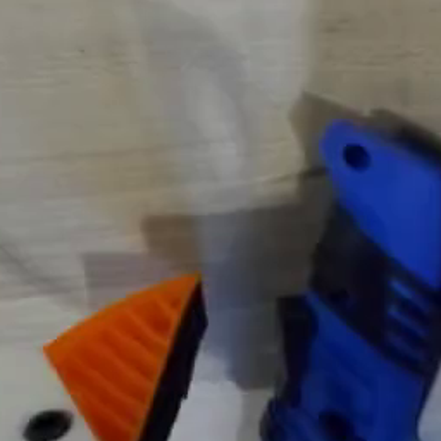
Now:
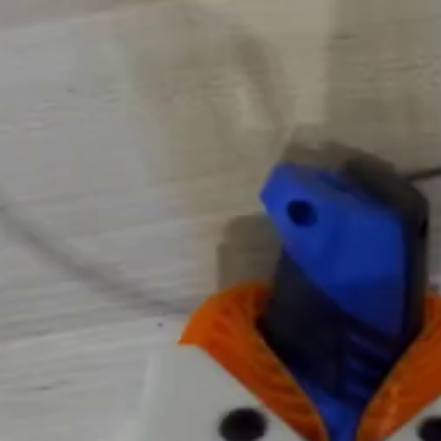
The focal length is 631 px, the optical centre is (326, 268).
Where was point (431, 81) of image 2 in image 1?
[423, 69]
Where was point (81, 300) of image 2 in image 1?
[69, 263]
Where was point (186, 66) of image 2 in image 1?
[197, 35]
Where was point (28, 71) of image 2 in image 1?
[41, 27]
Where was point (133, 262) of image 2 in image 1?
[125, 227]
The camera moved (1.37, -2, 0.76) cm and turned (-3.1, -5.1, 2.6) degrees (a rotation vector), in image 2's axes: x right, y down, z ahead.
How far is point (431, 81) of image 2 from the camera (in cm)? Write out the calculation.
In image 1: (423, 69)
Lens distortion: small
Without the rotation = (423, 69) rotated by (3.1, 5.1, -2.6) degrees = (474, 21)
Shift in y = 21 - 81 = -60 px
Pixels from centre = 21 - 268 = -247 px
Depth = (focal length * move down - pixels from centre * move ahead) / shift = (631 * (-2) - (-247) * 0.76) / (-60) = (-1262 - (-187.72)) / (-60) = -1074.28 / (-60) = 17.9 cm
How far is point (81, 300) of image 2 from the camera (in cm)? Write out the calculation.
In image 1: (69, 263)
Lens distortion: small
Without the rotation = (69, 263) rotated by (3.1, 5.1, -2.6) degrees = (131, 240)
Shift in y = 240 - 300 = -60 px
Pixels from centre = 240 - 268 = -28 px
Depth = (focal length * move down - pixels from centre * move ahead) / shift = (631 * (-2) - (-28) * 0.76) / (-60) = (-1262 - (-21.28)) / (-60) = -1240.72 / (-60) = 20.7 cm
